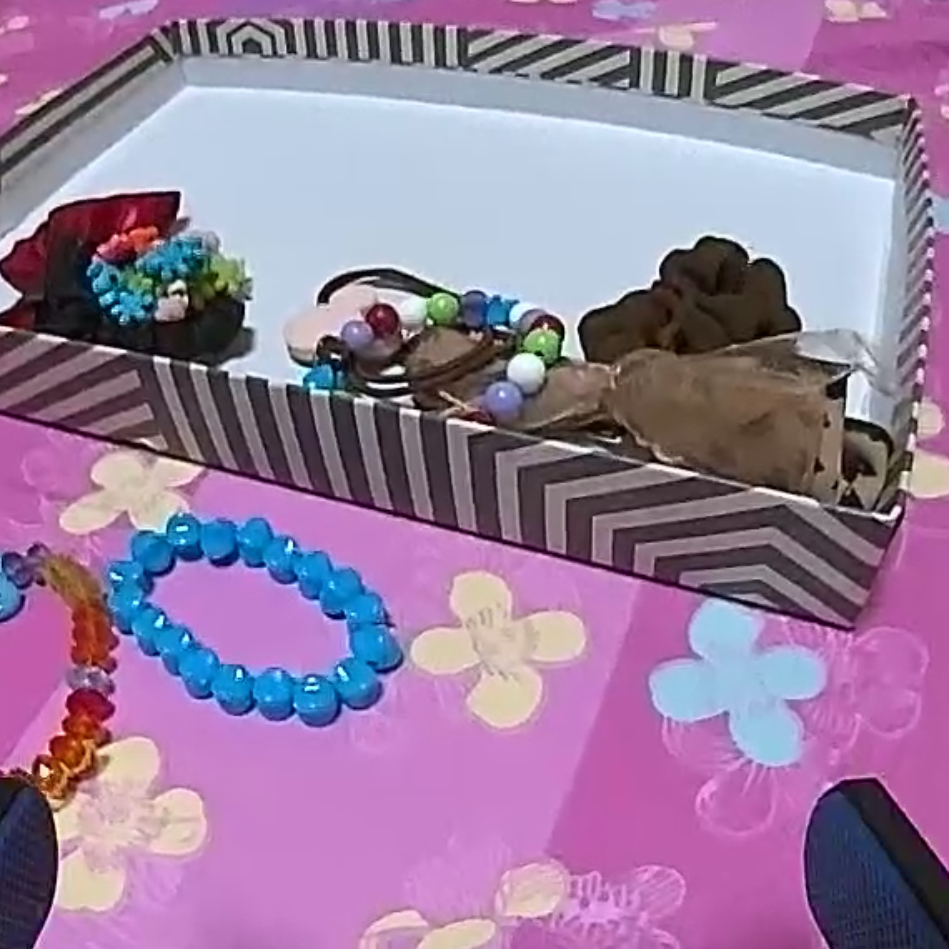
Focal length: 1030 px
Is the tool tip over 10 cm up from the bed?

no

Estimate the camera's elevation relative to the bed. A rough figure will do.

18 cm

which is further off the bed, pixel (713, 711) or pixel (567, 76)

pixel (567, 76)

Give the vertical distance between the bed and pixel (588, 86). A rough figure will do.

2 cm

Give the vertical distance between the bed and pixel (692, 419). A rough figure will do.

3 cm

